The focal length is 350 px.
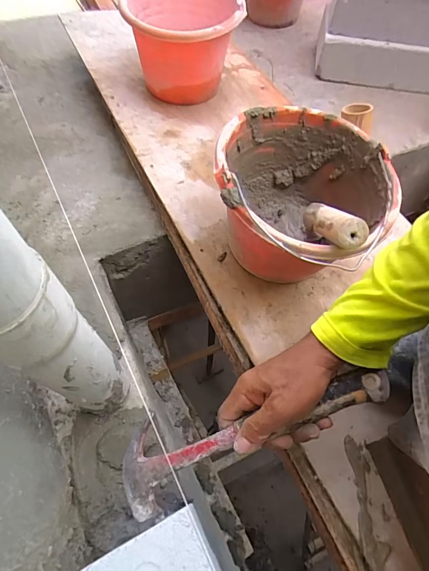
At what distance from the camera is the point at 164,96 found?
752 millimetres

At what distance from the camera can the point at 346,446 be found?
420 millimetres

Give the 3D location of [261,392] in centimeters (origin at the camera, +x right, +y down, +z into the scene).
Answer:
(4.4, 10.0, 33.2)

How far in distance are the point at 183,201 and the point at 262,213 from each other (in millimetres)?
138

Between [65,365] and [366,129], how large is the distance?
649mm

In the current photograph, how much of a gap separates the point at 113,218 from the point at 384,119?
29.04 inches

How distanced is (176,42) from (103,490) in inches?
27.86

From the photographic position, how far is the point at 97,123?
0.866 m

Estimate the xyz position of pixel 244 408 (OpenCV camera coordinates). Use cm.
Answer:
(3.0, 12.0, 34.5)

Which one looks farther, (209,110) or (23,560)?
(209,110)

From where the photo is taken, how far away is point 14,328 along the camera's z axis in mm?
243

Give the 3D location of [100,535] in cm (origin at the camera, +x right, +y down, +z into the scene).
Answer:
(-13.9, 30.6, 43.2)

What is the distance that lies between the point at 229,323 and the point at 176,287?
1.380 feet

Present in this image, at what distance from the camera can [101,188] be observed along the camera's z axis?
29.29 inches

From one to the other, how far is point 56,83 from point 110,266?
2.088 feet

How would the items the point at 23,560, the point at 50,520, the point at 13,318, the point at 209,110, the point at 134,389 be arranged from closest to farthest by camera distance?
the point at 13,318 → the point at 23,560 → the point at 50,520 → the point at 134,389 → the point at 209,110

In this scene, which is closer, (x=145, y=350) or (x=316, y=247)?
(x=316, y=247)

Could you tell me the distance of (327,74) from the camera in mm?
933

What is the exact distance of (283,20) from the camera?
111.8 centimetres

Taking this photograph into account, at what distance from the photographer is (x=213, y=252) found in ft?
1.836

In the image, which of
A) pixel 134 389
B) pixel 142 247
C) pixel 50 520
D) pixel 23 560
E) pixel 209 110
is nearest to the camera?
pixel 23 560

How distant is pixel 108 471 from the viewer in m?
0.457
